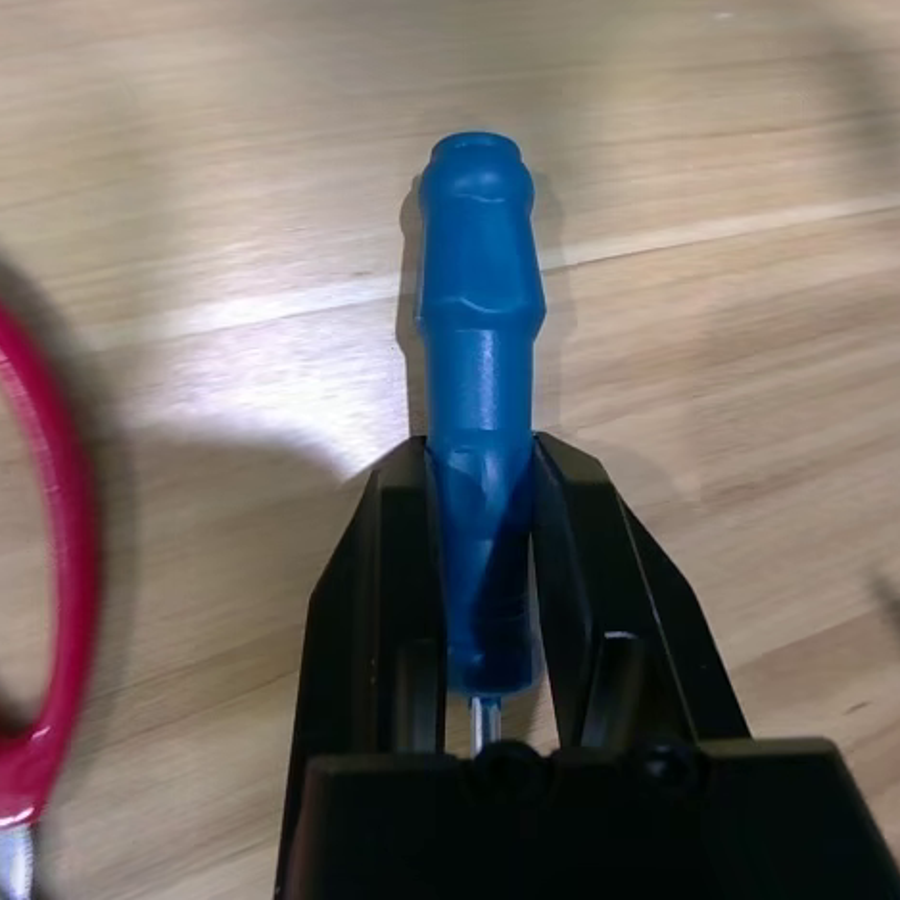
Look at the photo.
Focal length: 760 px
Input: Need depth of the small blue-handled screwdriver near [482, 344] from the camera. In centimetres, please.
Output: About 12 cm
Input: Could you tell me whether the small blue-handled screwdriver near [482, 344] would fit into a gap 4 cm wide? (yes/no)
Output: Yes
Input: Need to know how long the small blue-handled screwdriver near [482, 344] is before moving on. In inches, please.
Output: About 4 in
